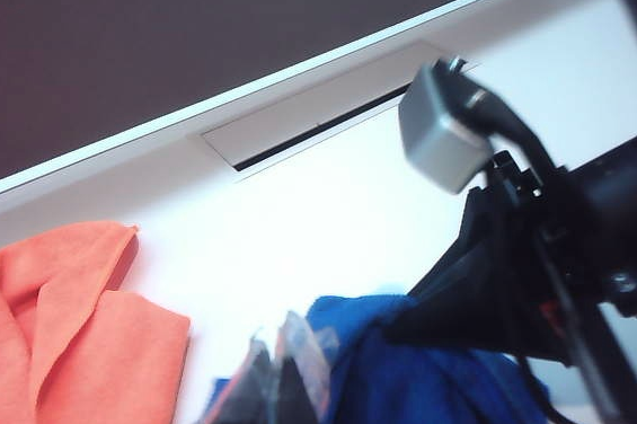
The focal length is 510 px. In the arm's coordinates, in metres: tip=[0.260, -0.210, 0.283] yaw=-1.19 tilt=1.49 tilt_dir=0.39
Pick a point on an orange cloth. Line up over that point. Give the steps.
Orange cloth: at (65, 337)
Going straight down, the gripper lands: below the image
Offset right in the image ≈ -0.201 m
Offset up in the image ≈ 0.181 m
Image right, in the arm's axes = (cos(yaw), sin(yaw)) = (cos(-1.19), sin(-1.19)) = (0.372, -0.928)
Image up, in the arm's axes = (-sin(yaw), cos(yaw)) = (0.928, 0.372)
Move = offset right × image right + offset up × image up = -0.201 × (0.372, -0.928) + 0.181 × (0.928, 0.372) = (0.093, 0.254) m
Goal = tip + move = (0.260, -0.210) + (0.093, 0.254) = (0.353, 0.044) m
Length of the move = √(0.093² + 0.254²) = 0.270 m
Lined up before moving (within 0.02 m)? 0.270 ≥ 0.02, so no
